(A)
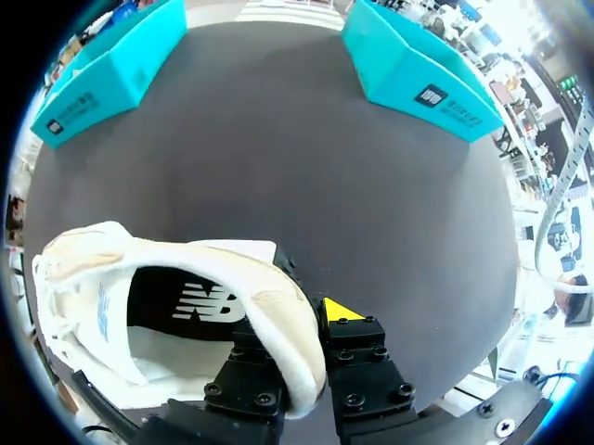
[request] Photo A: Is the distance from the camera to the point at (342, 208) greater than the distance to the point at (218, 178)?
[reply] Yes
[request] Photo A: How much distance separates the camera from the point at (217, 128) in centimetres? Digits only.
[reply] 21.7
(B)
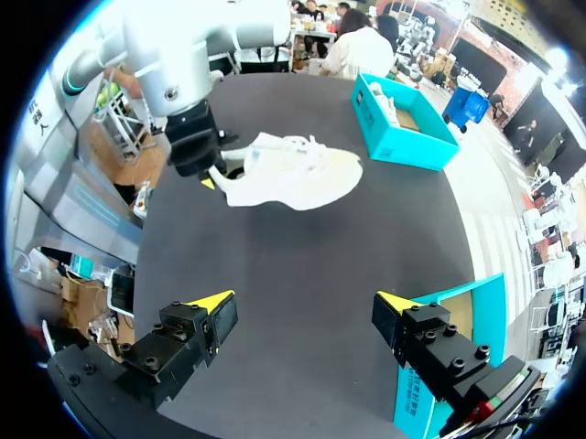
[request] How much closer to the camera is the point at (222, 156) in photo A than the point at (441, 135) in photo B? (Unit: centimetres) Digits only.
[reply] 30.4
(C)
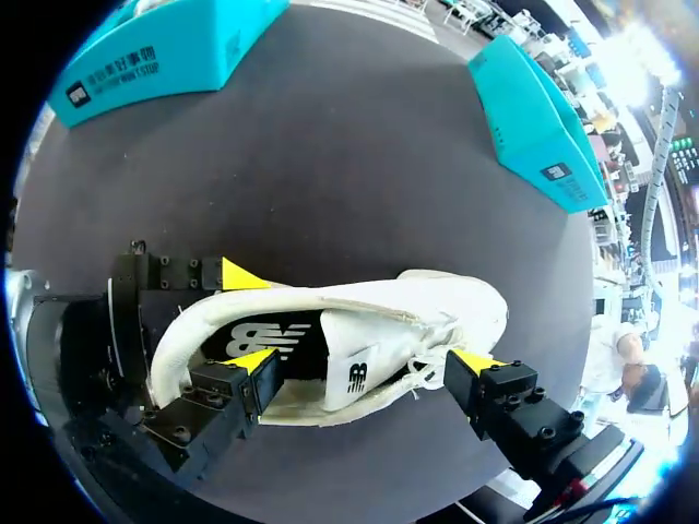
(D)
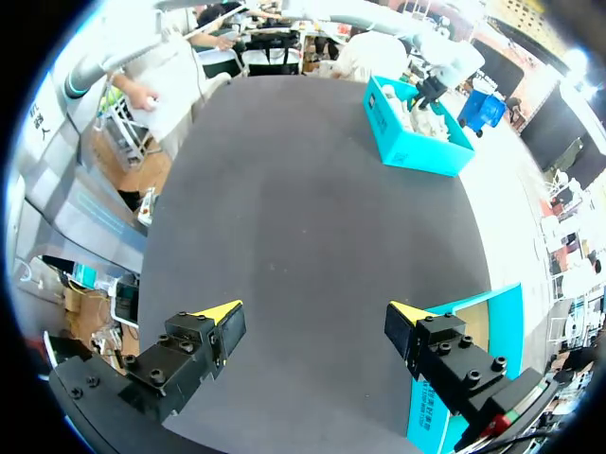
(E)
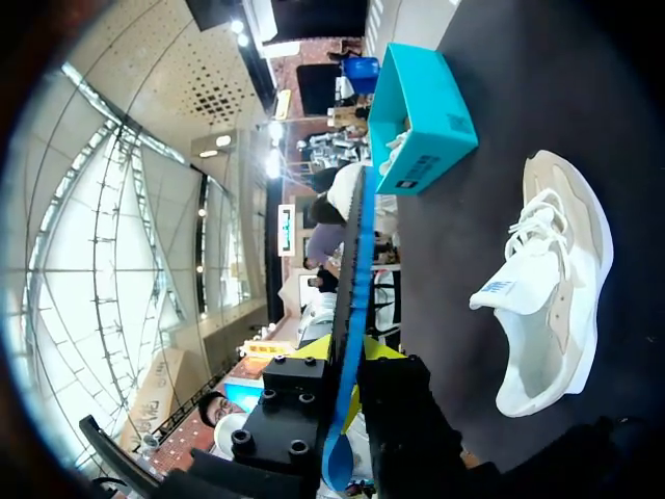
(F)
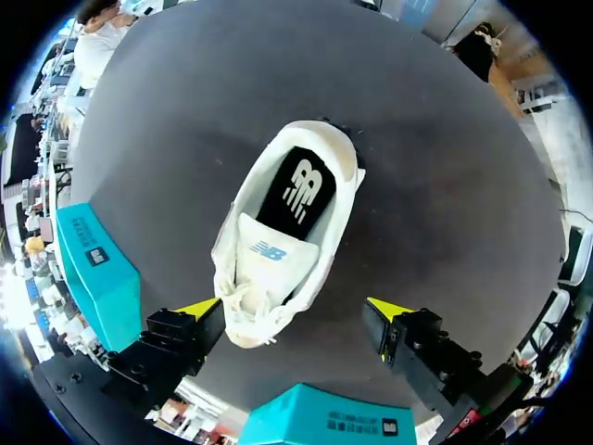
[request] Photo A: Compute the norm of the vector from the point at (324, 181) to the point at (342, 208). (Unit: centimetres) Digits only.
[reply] 4.1
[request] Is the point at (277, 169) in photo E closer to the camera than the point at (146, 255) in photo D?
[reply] No
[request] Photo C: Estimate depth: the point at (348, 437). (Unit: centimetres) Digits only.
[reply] 19.2
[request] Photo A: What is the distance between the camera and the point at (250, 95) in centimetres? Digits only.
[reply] 23.5
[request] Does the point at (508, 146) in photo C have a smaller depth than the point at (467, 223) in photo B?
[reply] Yes
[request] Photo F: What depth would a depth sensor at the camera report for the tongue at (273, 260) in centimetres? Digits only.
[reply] 14.5
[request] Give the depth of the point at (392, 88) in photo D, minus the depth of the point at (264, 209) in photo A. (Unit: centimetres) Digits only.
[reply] 31.4
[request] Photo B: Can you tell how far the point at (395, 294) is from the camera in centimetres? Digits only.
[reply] 39.4
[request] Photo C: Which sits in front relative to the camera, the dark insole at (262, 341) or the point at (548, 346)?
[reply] dark insole at (262, 341)
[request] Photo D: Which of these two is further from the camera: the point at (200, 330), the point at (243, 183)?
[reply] point at (243, 183)
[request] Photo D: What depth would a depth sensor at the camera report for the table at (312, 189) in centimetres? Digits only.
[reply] 47.8
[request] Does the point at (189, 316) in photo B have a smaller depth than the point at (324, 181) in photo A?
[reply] Yes
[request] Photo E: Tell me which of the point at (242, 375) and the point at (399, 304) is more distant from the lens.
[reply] point at (242, 375)
